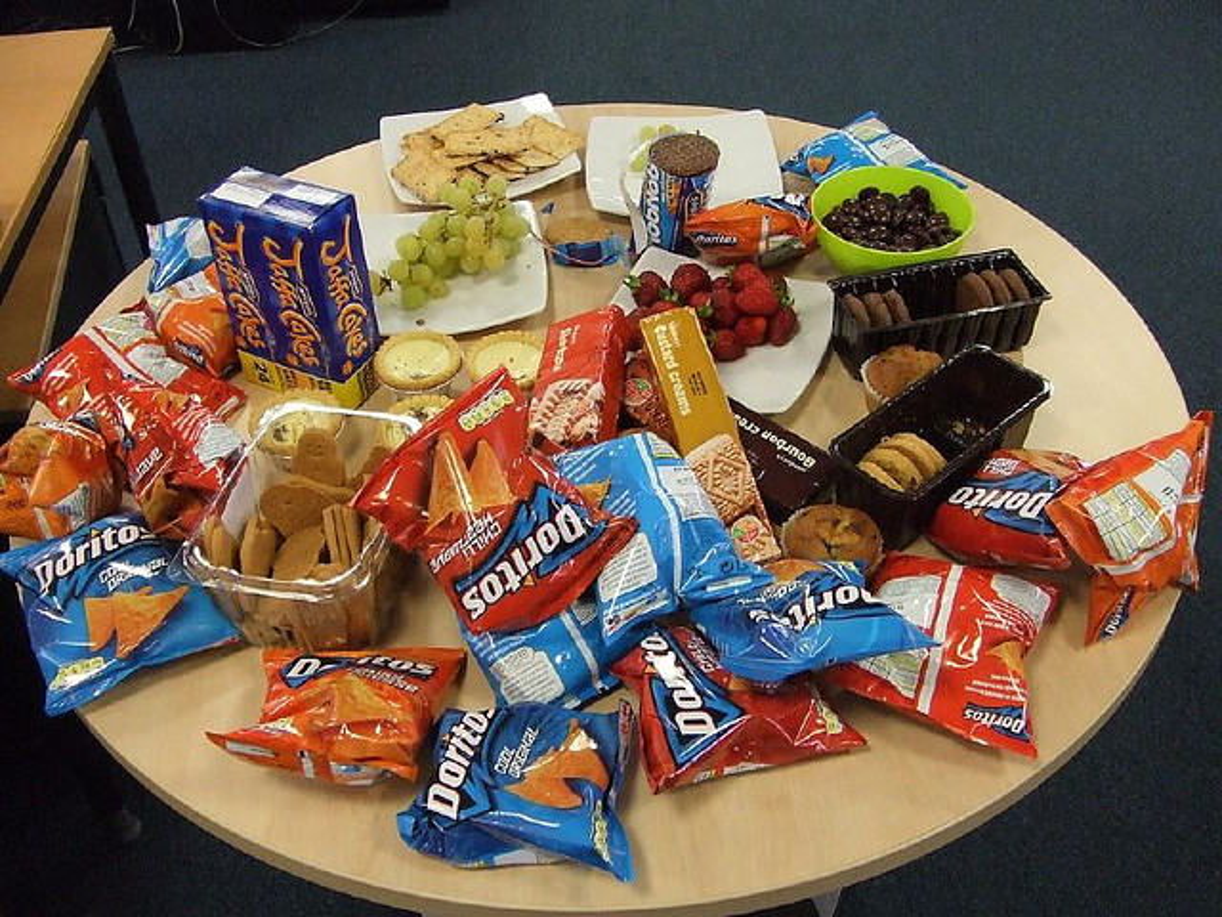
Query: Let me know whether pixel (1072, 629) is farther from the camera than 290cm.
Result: No.
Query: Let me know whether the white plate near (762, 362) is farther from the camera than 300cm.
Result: No.
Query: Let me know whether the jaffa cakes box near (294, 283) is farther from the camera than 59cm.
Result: Yes.
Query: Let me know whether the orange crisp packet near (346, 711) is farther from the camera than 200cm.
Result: No.
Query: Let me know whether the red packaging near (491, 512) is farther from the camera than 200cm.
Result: No.
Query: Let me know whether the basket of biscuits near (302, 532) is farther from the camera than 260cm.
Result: No.
